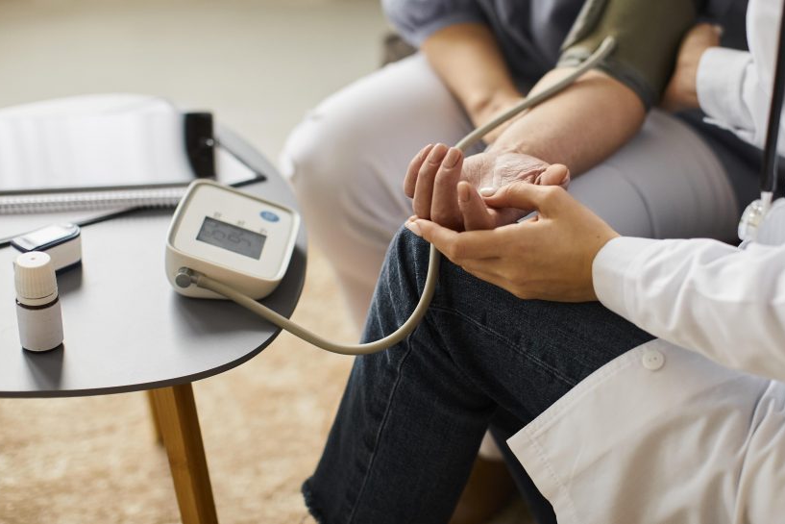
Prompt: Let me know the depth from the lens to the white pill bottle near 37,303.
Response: 1.103m

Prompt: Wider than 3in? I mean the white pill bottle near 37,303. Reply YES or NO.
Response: NO

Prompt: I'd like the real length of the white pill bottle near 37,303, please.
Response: 0.077m

